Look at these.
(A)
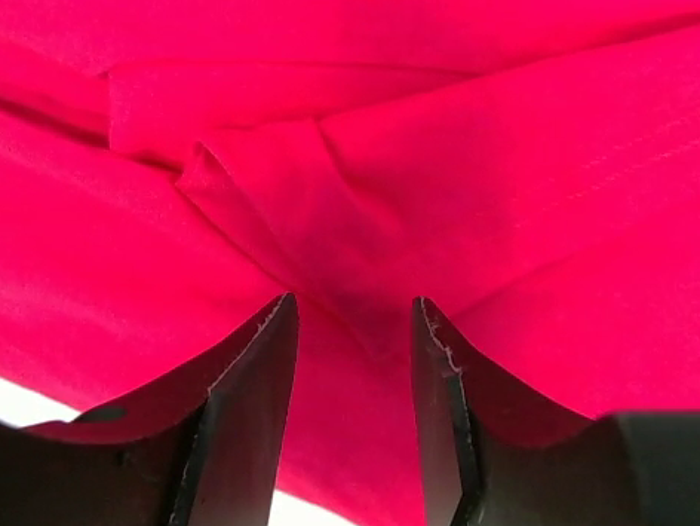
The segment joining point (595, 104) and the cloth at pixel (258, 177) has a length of nine centimetres.
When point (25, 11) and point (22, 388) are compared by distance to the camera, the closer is point (25, 11).
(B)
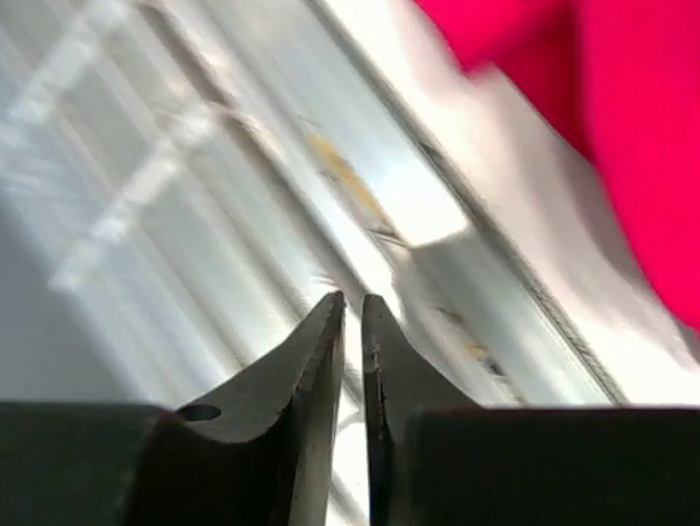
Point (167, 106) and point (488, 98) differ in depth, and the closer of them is point (488, 98).
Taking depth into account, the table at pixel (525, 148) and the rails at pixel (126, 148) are thirteen centimetres apart.
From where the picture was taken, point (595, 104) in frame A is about fourteen centimetres away.
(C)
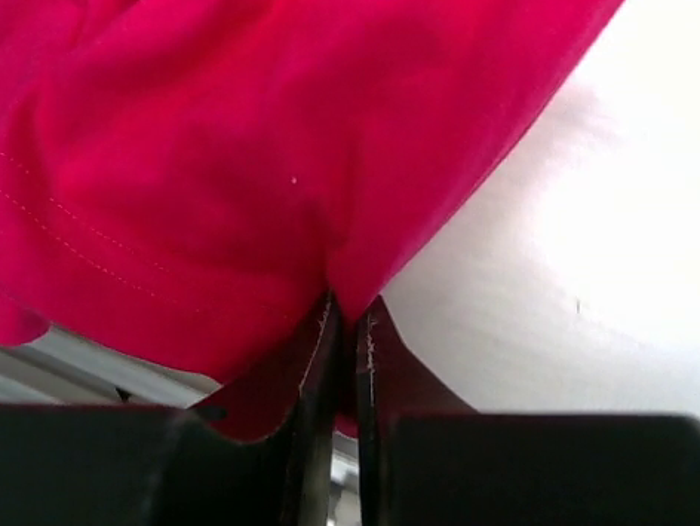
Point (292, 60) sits twelve centimetres from the camera.
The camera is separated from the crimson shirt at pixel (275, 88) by thirteen centimetres.
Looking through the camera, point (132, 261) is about fifteen centimetres away.
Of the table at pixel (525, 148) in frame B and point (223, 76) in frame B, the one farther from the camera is point (223, 76) in frame B.
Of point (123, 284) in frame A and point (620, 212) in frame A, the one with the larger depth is point (123, 284) in frame A.
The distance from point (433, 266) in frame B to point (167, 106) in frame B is ten centimetres.
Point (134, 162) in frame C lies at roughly fourteen centimetres from the camera.
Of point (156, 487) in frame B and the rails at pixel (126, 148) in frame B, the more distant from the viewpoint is the rails at pixel (126, 148) in frame B.
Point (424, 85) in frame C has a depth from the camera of twelve centimetres.
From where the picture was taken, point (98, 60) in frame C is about thirteen centimetres away.
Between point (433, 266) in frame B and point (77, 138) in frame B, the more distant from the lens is point (77, 138) in frame B.
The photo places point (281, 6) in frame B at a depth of sixteen centimetres.
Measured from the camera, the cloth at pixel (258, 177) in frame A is fifteen centimetres away.
